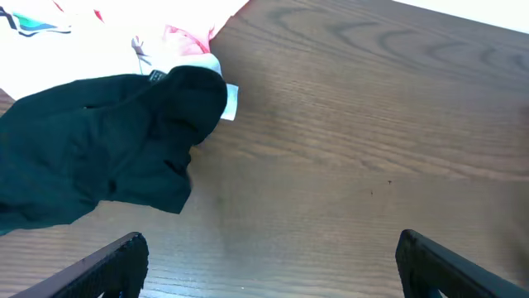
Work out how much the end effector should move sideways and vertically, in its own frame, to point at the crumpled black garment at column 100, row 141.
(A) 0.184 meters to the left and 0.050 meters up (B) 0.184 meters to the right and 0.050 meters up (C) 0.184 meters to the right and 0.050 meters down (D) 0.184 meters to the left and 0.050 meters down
(D) 0.184 meters to the left and 0.050 meters down
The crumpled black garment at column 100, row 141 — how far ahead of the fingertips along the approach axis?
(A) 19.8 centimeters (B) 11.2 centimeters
(A) 19.8 centimeters
